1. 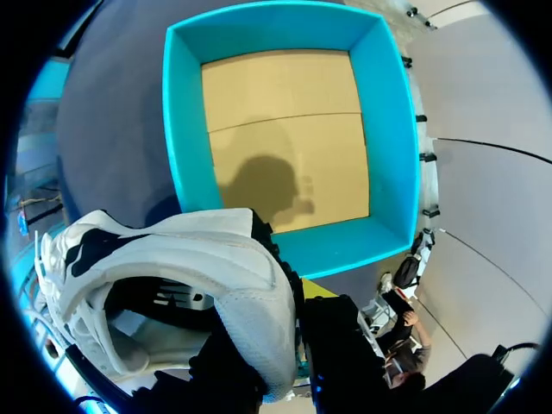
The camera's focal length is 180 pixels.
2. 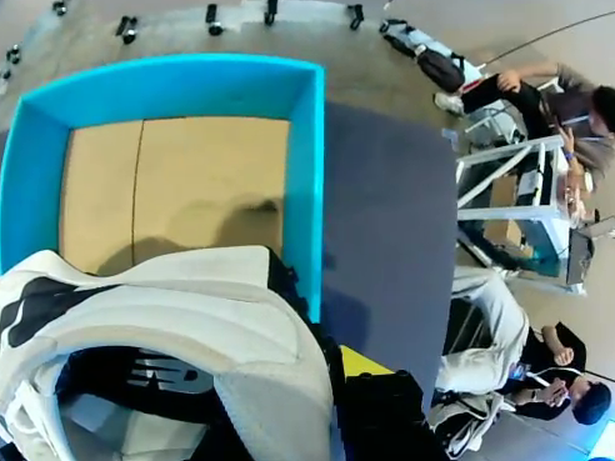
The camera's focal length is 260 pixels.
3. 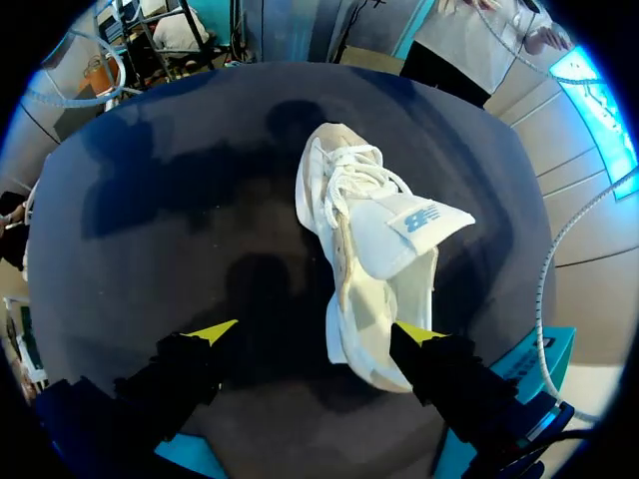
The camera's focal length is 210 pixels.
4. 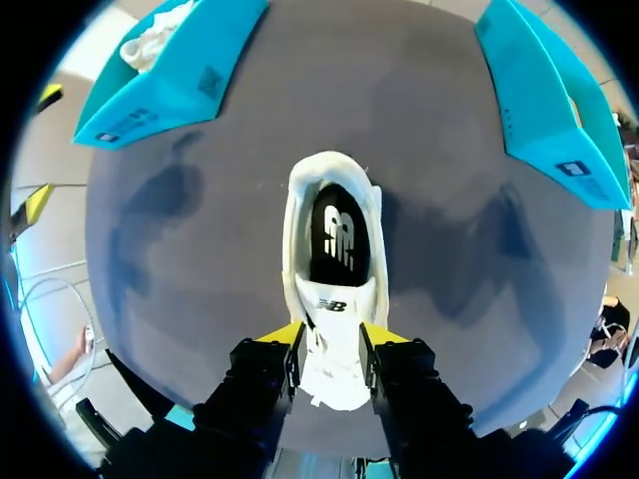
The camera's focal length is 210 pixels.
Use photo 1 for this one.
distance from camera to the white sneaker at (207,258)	7.9cm
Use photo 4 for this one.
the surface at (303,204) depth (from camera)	15.8cm
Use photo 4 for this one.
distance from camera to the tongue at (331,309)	13.0cm
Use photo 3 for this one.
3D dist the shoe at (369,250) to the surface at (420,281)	8.7cm
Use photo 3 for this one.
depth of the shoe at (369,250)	11.4cm
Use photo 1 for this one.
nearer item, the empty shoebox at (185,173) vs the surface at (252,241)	The surface at (252,241)
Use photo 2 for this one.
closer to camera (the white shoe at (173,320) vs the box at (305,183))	The white shoe
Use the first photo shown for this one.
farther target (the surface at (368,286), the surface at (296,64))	The surface at (368,286)
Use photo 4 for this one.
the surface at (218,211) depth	23.9cm
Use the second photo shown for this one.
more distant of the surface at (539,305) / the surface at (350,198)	The surface at (539,305)
